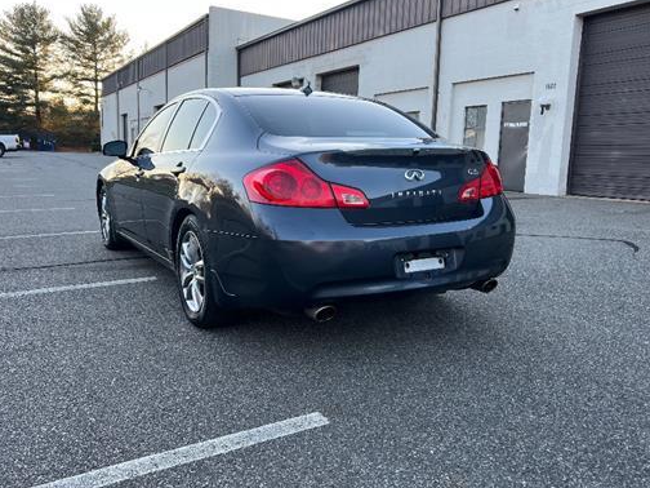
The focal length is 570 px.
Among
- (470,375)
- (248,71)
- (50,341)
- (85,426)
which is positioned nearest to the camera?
(85,426)

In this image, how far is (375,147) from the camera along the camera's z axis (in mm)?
2996

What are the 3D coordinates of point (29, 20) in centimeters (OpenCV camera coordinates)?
(-3214, -2432, 6205)

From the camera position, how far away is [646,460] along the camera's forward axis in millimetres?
2090

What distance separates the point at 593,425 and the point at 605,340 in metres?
1.15

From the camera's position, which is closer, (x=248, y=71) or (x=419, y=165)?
(x=419, y=165)

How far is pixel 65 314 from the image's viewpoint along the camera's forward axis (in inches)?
153

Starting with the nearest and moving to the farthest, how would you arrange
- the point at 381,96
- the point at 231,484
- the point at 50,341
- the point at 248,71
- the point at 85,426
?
the point at 231,484
the point at 85,426
the point at 50,341
the point at 381,96
the point at 248,71

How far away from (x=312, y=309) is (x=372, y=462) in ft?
3.08

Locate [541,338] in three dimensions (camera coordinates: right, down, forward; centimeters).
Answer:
(130, 57, 337)

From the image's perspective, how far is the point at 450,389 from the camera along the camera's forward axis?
271cm

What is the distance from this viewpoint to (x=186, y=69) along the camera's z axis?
3362cm

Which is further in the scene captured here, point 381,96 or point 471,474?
point 381,96

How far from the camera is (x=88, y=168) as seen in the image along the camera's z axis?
2490cm

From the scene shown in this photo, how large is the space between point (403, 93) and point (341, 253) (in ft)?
52.6

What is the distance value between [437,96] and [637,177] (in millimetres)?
6357

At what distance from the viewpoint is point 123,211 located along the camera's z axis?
5191 millimetres

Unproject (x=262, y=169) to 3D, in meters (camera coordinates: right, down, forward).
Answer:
(-0.32, -0.39, 2.95)

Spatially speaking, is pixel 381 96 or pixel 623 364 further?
pixel 381 96

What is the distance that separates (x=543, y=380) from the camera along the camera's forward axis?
2799mm

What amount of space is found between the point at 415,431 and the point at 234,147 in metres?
1.91

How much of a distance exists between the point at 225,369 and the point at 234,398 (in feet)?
1.11

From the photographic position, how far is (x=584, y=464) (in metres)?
2.08
